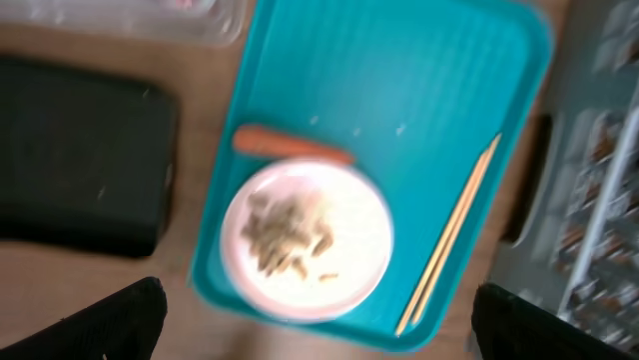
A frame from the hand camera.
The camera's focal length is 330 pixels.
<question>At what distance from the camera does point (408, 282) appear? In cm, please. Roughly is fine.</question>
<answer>39</answer>
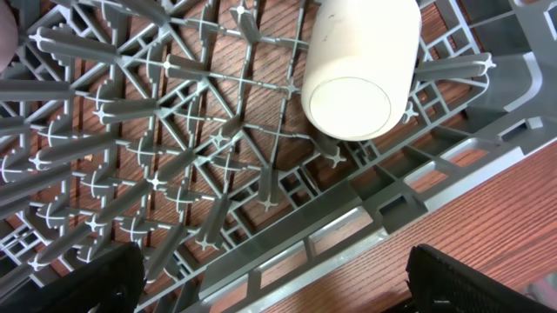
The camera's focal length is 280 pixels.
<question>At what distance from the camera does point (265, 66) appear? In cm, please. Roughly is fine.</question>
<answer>26</answer>
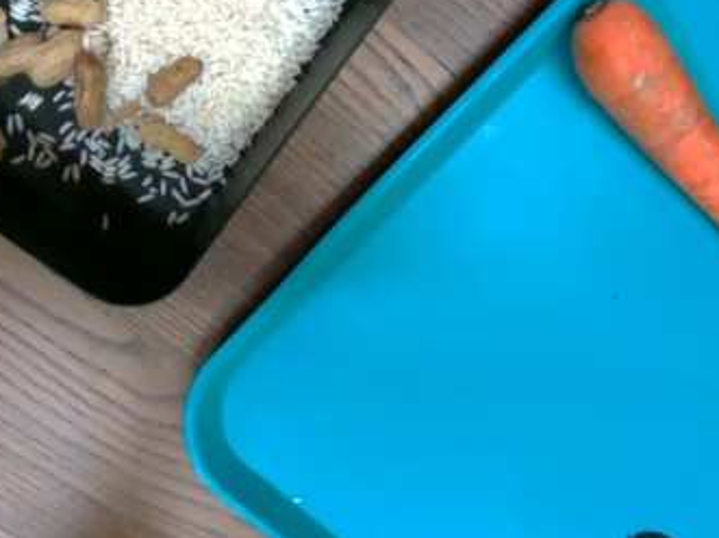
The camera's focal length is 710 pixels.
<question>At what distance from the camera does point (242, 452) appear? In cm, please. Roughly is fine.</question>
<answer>31</answer>
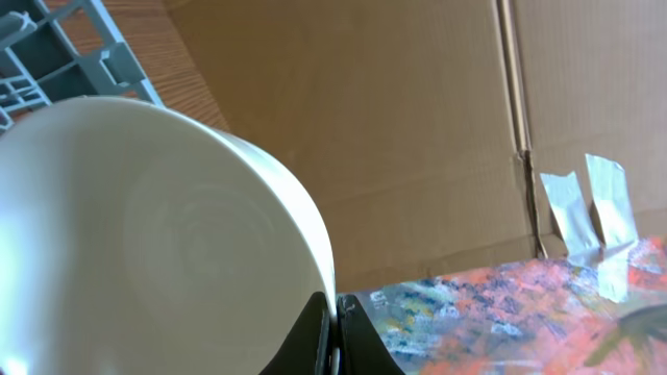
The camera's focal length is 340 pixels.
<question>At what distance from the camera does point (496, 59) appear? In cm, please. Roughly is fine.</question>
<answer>48</answer>
